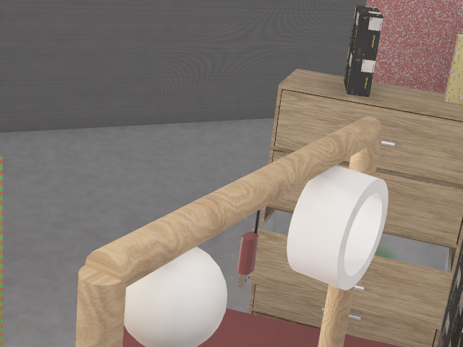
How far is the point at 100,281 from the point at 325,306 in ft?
1.452

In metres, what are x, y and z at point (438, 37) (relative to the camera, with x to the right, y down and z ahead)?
(0.686, -0.453, 2.516)

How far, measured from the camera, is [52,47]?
3.811 meters

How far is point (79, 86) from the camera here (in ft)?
12.971

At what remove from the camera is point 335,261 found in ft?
2.057

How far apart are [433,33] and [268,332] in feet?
5.162

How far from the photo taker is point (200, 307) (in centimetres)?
46.8

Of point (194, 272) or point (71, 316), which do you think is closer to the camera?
point (194, 272)

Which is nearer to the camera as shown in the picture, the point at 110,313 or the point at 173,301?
the point at 110,313

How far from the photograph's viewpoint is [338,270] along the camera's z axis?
0.634m

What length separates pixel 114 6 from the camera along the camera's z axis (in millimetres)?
3885

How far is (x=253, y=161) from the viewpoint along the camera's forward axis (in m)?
3.850

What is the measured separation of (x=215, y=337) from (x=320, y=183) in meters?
0.648

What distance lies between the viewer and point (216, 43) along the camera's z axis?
4238mm

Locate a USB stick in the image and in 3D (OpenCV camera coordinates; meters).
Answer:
(247, 257), at (0.012, 0.064, 0.578)

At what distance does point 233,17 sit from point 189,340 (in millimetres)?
3879

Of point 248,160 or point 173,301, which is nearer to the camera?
point 173,301

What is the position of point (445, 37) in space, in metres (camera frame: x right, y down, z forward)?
(0.709, -0.450, 2.512)
